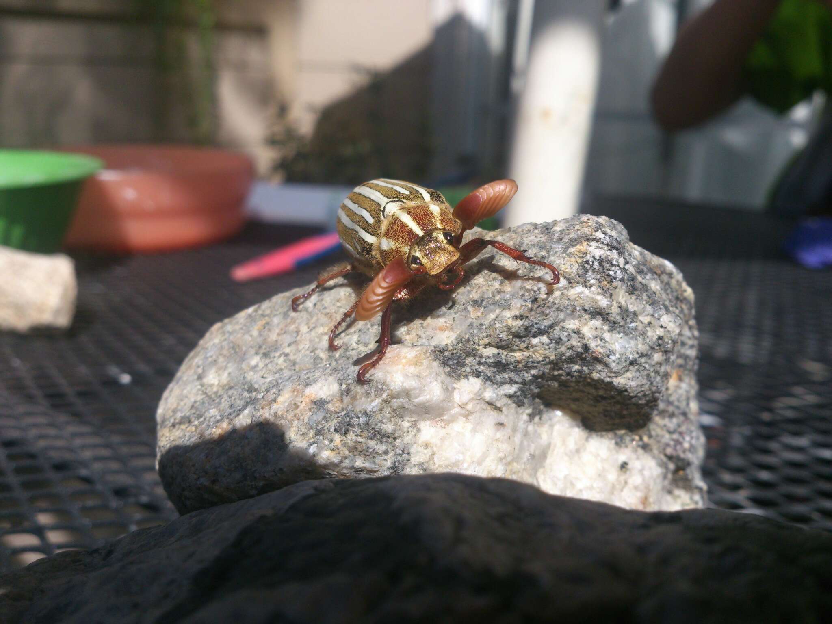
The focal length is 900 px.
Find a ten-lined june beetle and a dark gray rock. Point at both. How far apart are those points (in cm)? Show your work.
Ten-lined june beetle: pixel (409, 246), depth ≈ 13.7 cm
Dark gray rock: pixel (457, 381), depth ≈ 12.4 cm
Offset across the image ≈ 2.1 cm
Depth offset = 13.7 - 12.4 = 1.3 cm
Straight-line distance = √(offset across the image² + depth offset²) = √(2.1² + 1.3²) = 2.5 cm
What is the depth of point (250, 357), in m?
0.143
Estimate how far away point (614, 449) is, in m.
0.135
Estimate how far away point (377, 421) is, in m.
0.121
